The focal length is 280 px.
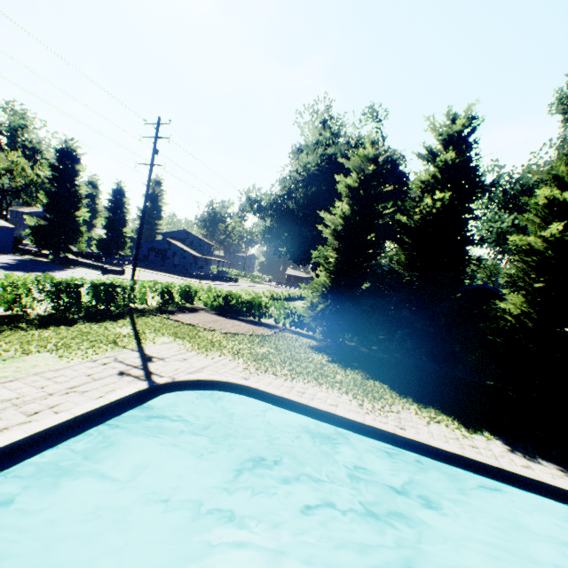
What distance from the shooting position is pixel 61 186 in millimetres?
35875

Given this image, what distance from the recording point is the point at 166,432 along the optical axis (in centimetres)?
859

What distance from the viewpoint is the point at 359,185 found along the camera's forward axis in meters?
15.8

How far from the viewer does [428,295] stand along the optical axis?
46.3 feet

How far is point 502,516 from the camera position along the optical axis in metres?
6.99

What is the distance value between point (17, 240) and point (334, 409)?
51572 mm

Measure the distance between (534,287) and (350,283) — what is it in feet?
28.3

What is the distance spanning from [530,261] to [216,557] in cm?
1667

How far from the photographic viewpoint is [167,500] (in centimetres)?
782

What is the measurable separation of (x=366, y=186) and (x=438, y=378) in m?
11.1

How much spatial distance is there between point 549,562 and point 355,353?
10.3 metres

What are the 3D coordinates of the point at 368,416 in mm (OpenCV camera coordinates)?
(2541, 3978, 8516)

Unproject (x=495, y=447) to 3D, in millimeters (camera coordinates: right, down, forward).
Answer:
(5986, 4631, 8031)

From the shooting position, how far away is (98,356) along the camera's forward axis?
30.5 ft

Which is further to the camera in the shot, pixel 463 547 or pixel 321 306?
pixel 321 306

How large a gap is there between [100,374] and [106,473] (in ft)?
8.11

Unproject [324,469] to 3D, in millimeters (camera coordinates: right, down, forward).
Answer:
(1189, 5447, 8359)

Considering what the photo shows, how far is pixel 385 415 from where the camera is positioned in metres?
8.80

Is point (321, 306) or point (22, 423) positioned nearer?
point (22, 423)

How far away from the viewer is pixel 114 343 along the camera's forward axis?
1078 cm

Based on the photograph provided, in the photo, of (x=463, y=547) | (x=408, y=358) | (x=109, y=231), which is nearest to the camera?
(x=463, y=547)

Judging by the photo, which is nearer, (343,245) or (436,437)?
(436,437)

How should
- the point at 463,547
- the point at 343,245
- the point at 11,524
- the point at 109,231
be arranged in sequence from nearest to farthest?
the point at 11,524 < the point at 463,547 < the point at 343,245 < the point at 109,231
